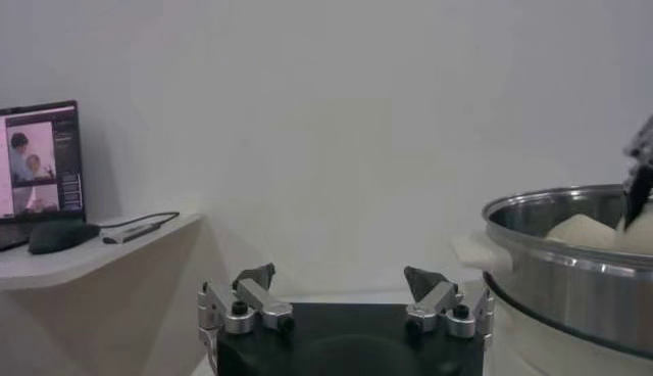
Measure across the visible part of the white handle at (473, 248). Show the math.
Actual size ≈ 6.2 cm
Opposite edges: (451, 243), (510, 257)
Size in the image = √((510 - 451)² + (257 - 243)²) = 61 px
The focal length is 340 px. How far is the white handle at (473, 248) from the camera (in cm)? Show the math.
Distance = focal length · actual size / size in the image = 340 · 6.2 / 61 = 34.6 cm
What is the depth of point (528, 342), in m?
0.302
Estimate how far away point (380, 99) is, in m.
0.650
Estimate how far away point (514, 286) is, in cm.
30.5
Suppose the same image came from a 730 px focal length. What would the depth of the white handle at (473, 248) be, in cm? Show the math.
Distance = focal length · actual size / size in the image = 730 · 6.2 / 61 = 74.2 cm
